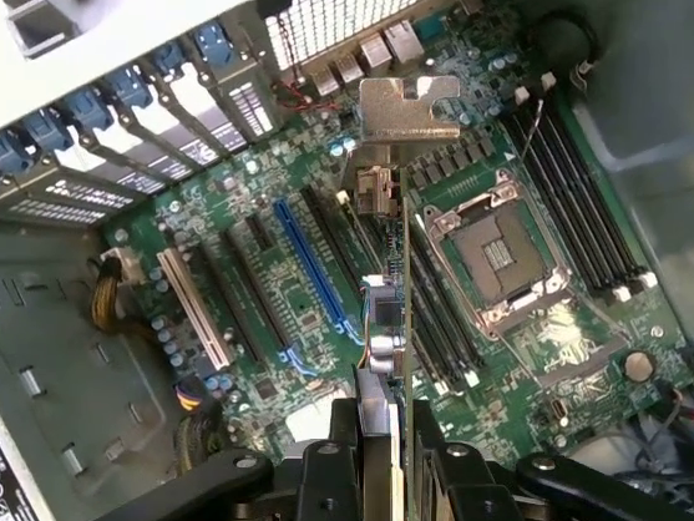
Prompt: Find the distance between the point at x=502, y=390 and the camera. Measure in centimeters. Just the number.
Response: 33.2

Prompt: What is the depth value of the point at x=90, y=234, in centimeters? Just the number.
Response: 32.3

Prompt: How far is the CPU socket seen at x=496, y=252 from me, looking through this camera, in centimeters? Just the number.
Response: 33.2

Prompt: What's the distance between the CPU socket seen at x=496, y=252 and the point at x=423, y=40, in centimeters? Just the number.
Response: 15.1

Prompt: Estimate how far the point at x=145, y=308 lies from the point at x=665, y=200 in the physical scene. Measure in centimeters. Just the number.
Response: 33.7

